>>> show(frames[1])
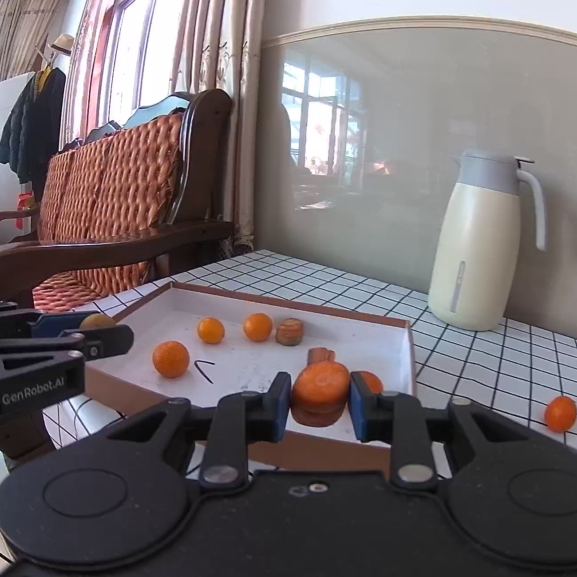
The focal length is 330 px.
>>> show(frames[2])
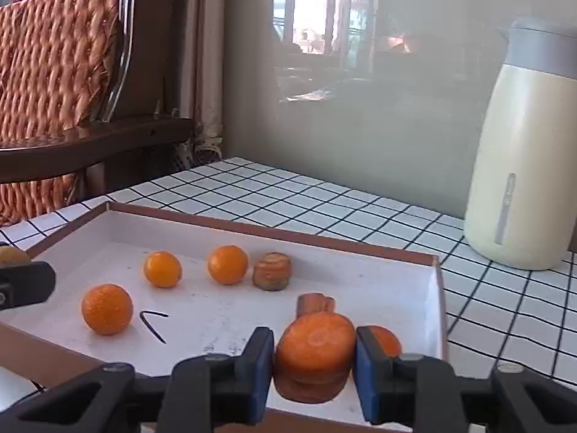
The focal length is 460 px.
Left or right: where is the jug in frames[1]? right
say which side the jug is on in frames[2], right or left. right
